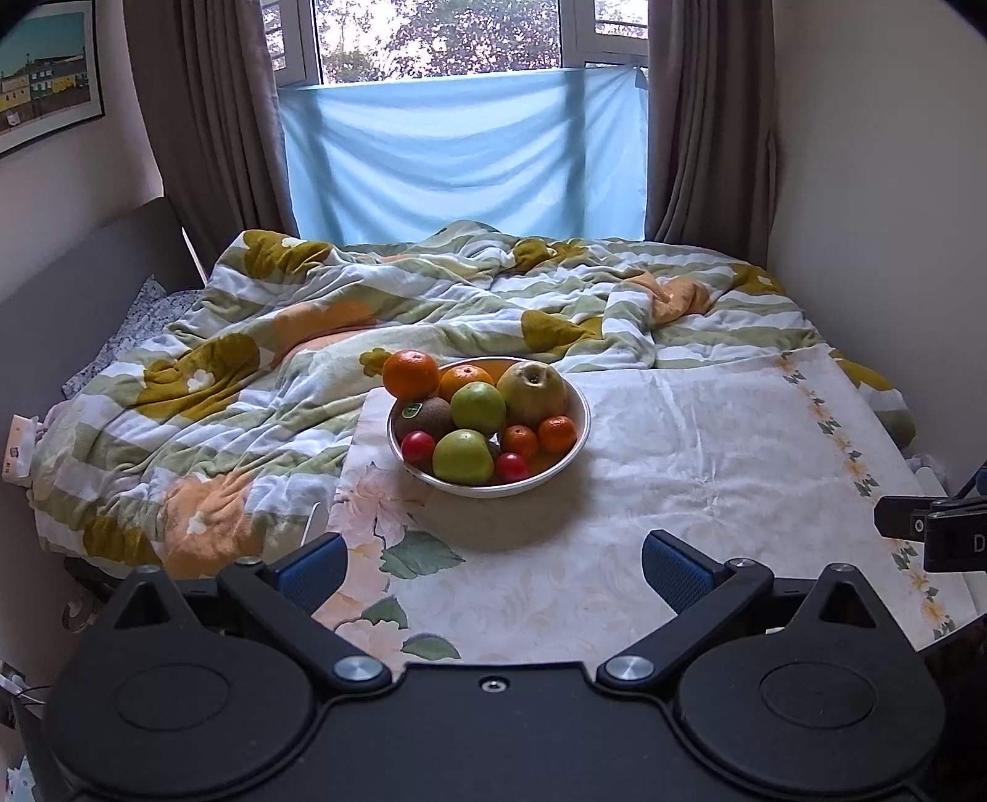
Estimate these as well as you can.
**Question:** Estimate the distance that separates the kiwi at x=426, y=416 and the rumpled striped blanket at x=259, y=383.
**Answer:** 26.0 inches

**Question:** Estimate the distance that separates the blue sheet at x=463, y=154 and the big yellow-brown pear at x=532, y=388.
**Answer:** 52.0 inches

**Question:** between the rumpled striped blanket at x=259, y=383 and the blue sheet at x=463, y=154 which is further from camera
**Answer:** the blue sheet

